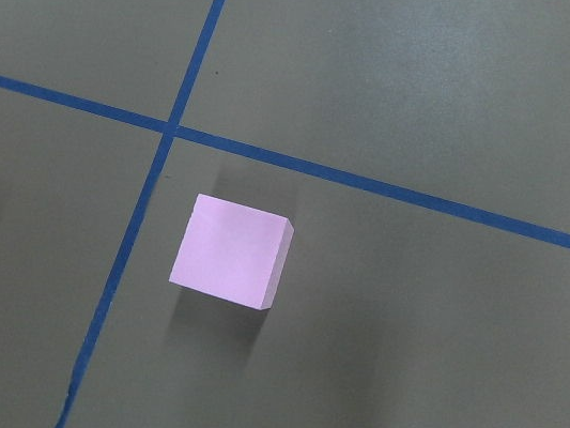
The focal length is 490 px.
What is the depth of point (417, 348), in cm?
35.1
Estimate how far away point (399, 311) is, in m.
0.36
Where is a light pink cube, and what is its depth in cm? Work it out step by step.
Location: (234, 246)
Edge pixels: (219, 296), (246, 207)
Size in pixels = √((246 − 219)² + (296 − 207)²) = 93 px
Physical size ≈ 5.9 cm
Depth = focal length × physical size ÷ size in pixels = 490 × 5.9 ÷ 93 = 31.1 cm
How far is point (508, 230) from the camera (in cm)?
36.2
